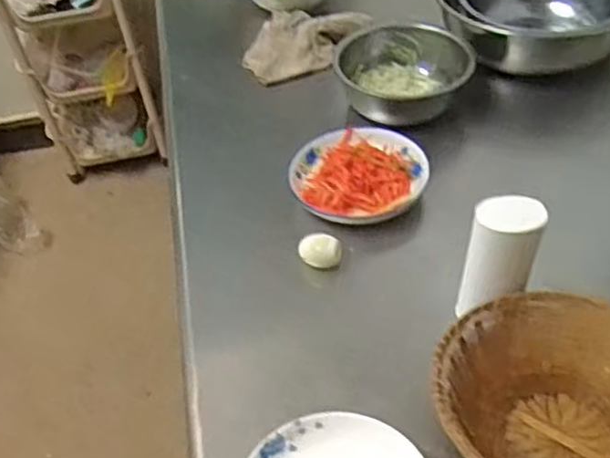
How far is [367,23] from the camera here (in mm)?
1203

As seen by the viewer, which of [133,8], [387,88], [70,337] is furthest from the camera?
[133,8]

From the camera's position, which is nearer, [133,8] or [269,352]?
[269,352]

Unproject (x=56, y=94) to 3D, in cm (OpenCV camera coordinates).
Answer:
(-78.2, -42.0, 215.0)

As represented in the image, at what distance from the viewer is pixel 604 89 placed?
1.085 metres

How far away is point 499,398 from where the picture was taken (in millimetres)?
667

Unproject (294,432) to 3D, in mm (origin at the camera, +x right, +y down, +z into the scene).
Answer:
(-11, 199, 638)

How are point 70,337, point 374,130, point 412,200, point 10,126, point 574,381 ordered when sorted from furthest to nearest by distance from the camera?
point 10,126 > point 70,337 > point 374,130 > point 412,200 > point 574,381

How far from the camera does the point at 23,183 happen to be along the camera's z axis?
2.335 metres

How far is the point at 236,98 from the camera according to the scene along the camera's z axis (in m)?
1.105

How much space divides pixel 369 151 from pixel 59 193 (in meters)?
1.674

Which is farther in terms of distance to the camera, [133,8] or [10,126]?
[10,126]

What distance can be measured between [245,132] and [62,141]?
4.628 ft

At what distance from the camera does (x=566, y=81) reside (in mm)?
1101

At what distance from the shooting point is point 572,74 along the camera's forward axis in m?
1.090

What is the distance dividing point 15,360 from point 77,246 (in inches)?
16.71

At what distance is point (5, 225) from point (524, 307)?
1.788 m

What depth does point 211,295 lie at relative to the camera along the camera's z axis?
93.5cm

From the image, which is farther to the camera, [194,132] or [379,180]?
[194,132]

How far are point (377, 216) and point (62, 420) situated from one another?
3.766 ft

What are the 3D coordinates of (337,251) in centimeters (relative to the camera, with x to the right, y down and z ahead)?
(4.0, 2.8, 81.2)

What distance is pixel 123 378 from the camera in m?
1.708

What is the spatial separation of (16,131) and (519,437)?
2.113 m
